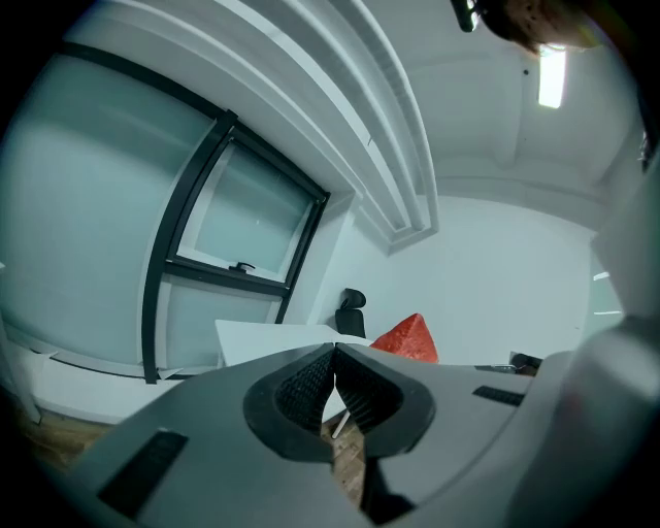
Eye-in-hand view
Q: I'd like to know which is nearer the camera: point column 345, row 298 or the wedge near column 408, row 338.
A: The wedge near column 408, row 338
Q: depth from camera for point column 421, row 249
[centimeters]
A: Around 160.6 centimeters
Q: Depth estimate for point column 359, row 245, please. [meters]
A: Around 1.377 meters
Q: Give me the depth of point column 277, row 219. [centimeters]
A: Around 107.7 centimeters
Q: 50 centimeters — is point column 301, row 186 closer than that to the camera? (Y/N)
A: N
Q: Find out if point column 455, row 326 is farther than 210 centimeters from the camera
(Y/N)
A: N
